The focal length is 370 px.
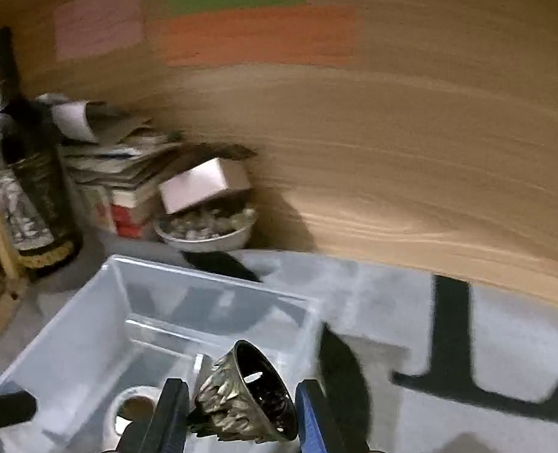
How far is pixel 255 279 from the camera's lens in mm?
356

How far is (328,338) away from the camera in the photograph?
29.5cm

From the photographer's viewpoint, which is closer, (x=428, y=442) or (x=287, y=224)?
(x=428, y=442)

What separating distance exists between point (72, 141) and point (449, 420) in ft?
1.489

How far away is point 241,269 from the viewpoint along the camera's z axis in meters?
0.361

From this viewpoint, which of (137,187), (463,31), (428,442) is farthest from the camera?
(137,187)

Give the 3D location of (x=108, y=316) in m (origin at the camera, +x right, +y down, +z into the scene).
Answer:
(-0.132, 0.066, 0.260)

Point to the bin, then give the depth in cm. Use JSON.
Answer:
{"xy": [80, 324], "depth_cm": 23.0}

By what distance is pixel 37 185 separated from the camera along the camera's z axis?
288 millimetres

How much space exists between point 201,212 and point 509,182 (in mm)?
321

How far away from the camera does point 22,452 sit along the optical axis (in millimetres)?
179

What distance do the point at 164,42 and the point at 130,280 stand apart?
28.0 centimetres

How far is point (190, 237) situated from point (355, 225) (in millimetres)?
179

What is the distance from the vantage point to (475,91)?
30.8 centimetres

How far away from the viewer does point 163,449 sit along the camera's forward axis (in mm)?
71

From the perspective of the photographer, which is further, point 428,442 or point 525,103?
point 525,103

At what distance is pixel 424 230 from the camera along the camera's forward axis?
0.387 m

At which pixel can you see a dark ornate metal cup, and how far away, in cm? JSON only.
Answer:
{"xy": [250, 403], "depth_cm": 10.1}

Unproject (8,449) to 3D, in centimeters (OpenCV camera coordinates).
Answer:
(-19.4, 15.1, 17.8)
